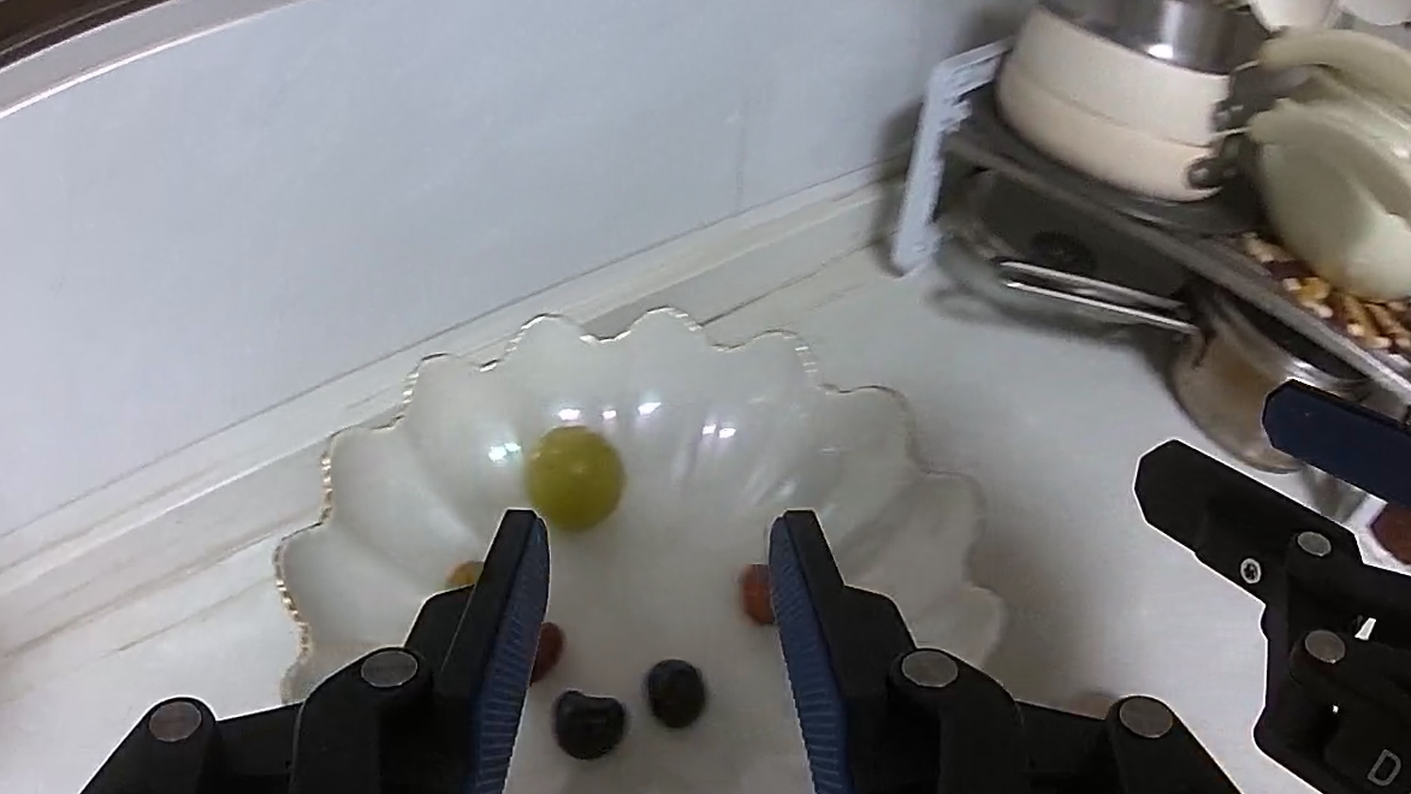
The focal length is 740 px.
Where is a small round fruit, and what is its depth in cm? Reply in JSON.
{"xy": [576, 478], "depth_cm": 33.0}
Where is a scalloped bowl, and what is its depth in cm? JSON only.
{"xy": [729, 439], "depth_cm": 36.6}
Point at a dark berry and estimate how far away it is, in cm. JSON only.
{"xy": [676, 689], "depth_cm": 26.1}
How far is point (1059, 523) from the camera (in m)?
0.35
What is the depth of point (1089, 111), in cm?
36.8
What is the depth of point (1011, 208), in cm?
55.8
